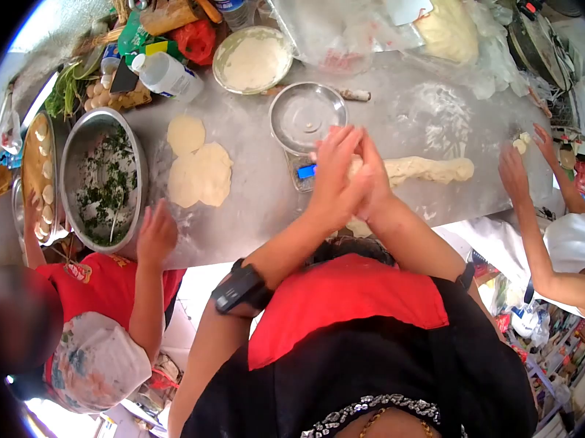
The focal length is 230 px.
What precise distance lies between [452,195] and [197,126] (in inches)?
27.60

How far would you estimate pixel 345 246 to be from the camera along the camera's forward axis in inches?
17.18

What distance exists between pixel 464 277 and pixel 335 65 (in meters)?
0.491

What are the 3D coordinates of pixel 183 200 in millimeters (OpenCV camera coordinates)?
(-276, -46, 518)

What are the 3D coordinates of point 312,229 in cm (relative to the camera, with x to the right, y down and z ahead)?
(2.4, 1.3, 27.2)

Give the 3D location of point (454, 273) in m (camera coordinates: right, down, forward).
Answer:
(0.228, 0.078, 0.252)

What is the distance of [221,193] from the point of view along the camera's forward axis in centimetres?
51.5

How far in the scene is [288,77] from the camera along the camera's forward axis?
43.9 cm

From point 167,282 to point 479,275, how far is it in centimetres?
208.7

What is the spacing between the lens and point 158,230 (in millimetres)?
400

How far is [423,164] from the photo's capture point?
0.462 meters

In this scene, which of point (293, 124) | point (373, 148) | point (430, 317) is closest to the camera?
point (430, 317)

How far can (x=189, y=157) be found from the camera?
0.498 m

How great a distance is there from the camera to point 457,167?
1.501 ft

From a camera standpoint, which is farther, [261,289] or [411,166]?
[411,166]

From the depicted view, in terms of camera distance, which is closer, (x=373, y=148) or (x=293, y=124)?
(x=373, y=148)

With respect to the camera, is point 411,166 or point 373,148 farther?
point 411,166

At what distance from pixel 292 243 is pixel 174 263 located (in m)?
0.459

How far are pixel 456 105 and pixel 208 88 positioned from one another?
66.7 cm

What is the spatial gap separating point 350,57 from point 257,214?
44.3 cm

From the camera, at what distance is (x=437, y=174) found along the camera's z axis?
46.8cm

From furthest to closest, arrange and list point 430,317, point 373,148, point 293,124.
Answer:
1. point 293,124
2. point 373,148
3. point 430,317

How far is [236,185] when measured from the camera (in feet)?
1.689
